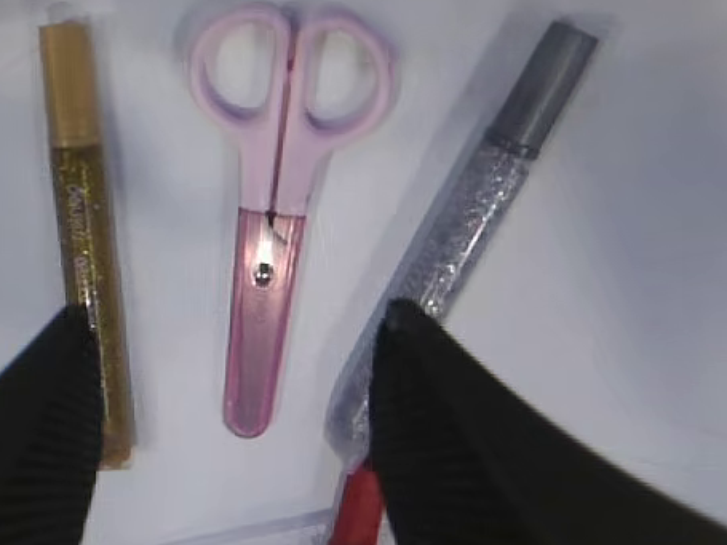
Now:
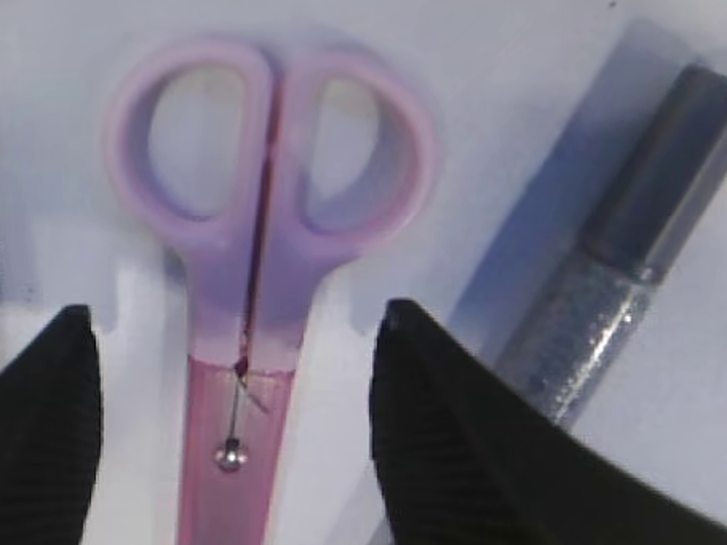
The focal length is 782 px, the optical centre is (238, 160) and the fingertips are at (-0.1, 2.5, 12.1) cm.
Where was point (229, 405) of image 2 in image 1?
[262, 240]
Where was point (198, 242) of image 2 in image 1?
[245, 134]
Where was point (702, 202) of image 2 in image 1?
[560, 106]
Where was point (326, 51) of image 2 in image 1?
[325, 14]
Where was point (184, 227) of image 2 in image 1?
[236, 124]
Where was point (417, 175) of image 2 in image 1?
[382, 94]
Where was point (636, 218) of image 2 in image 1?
[519, 116]
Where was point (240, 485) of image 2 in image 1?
[269, 293]
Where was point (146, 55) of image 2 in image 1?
[214, 14]
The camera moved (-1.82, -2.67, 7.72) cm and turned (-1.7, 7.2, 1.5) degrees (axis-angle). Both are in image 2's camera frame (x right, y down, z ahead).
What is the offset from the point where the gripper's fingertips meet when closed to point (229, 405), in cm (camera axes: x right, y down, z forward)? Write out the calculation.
Match in image 1: (262, 240)
Lens distortion: small
Corrected for the turn = (262, 240) rotated by (1.7, -7.2, -1.5) degrees = (165, 217)
Disparity in y = 217 - 405 = -188 px
Pixels from centre = 217 - 160 = 57 px
Depth = (focal length × move down - pixels from centre × move ahead) / disparity = (782 × (-2.67) - 57 × 7.72) / (-188) = (-2087.94 - 440.04) / (-188) = -2527.98 / (-188) = 13.4 cm
Right of the camera = (x - centre x) × depth / focal length = (229 - 238) × 13.4 / 782 = -0.2 cm
Down from the camera = (y - centre y) × depth / focal length = (405 - 160) × 13.4 / 782 = 4.2 cm
Offset = (right, down, depth) - fingertips = (-0.2, 4.2, 13.4) - (-0.1, 2.5, 12.1) = (-0.1, 1.7, 1.3) cm
Would closing now pinch that exact spot? no
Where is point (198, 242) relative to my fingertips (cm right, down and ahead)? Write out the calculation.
Match in image 1: (245, 134)
Lens distortion: small
Corrected for the turn = (245, 134) rotated by (1.7, -7.2, -1.5) degrees = (145, 112)
Disparity in y = 112 - 242 = -130 px
Pixels from centre = 112 - 160 = -48 px
Depth = (focal length × move down - pixels from centre × move ahead) / disparity = (782 × (-2.67) - (-48) × 7.72) / (-130) = (-2087.94 - (-370.56)) / (-130) = -1717.38 / (-130) = 13.2 cm
Right of the camera = (x - centre x) × depth / focal length = (198 - 238) × 13.2 / 782 = -0.7 cm
Down from the camera = (y - centre y) × depth / focal length = (242 - 160) × 13.2 / 782 = 1.4 cm
Offset = (right, down, depth) - fingertips = (-0.7, 1.4, 13.2) - (-0.1, 2.5, 12.1) = (-0.6, -1.1, 1.1) cm
Would closing now pinch that exact spot? maybe
